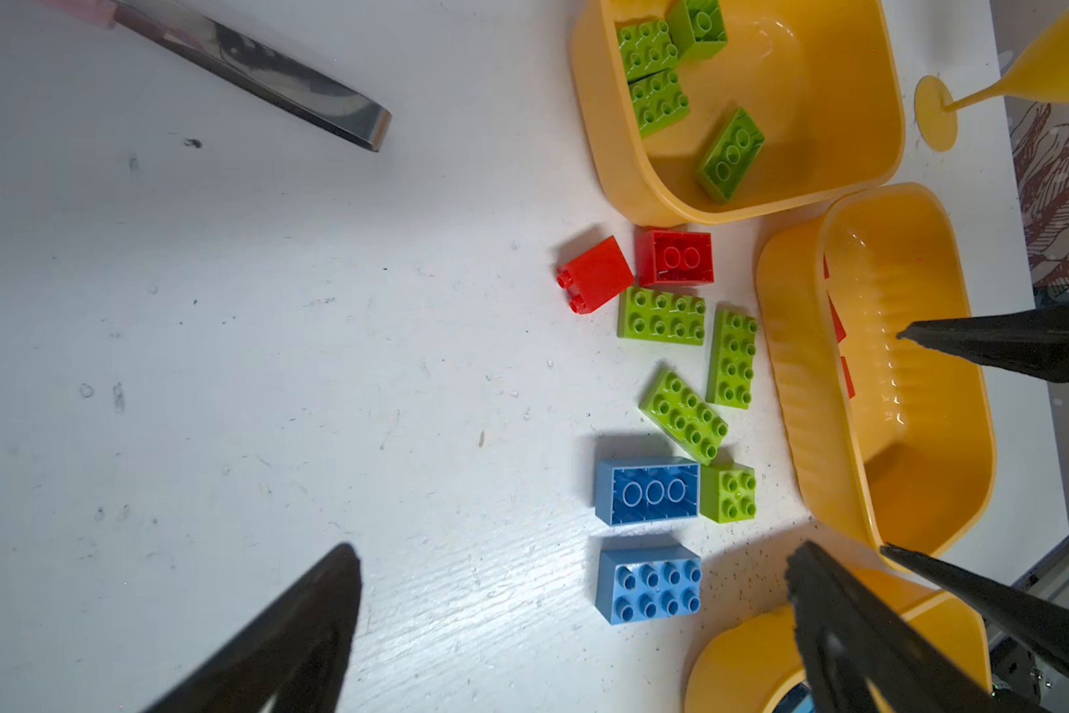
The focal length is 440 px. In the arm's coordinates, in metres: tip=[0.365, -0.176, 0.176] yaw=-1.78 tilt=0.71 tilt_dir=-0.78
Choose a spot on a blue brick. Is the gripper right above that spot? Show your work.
Blue brick: at (648, 579)
Going straight down, the gripper lands at: (443, 444)
Offset right in the picture ≈ 0.116 m
Offset up in the picture ≈ -0.079 m
Picture right, in the arm's axes = (cos(yaw), sin(yaw)) = (cos(-1.78), sin(-1.78)) = (-0.208, -0.978)
Picture up, in the arm's axes = (-sin(yaw), cos(yaw)) = (0.978, -0.208)
Move = offset right × picture right + offset up × picture up = 0.116 × (-0.208, -0.978) + (-0.079) × (0.978, -0.208) = (-0.101, -0.097) m
New position = tip + move = (0.365, -0.176) + (-0.101, -0.097) = (0.264, -0.273) m
Distance to move = √((-0.101)² + (-0.097)²) = 0.140 m
Lined up (within 0.02 m)? 0.140 ≥ 0.02, so no
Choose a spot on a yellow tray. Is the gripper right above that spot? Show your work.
Yellow tray: at (805, 63)
Going straight down, the gripper lands at: (443, 444)
Offset right in the picture ≈ 0.284 m
Offset up in the picture ≈ 0.273 m
Picture right, in the arm's axes = (cos(yaw), sin(yaw)) = (cos(-1.78), sin(-1.78)) = (-0.208, -0.978)
Picture up, in the arm's axes = (-sin(yaw), cos(yaw)) = (0.978, -0.208)
Move = offset right × picture right + offset up × picture up = 0.284 × (-0.208, -0.978) + 0.273 × (0.978, -0.208) = (0.208, -0.335) m
New position = tip + move = (0.365, -0.176) + (0.208, -0.335) = (0.573, -0.511) m
Distance to move = √(0.208² + (-0.335)²) = 0.394 m
Lined up (within 0.02 m)? 0.394 ≥ 0.02, so no
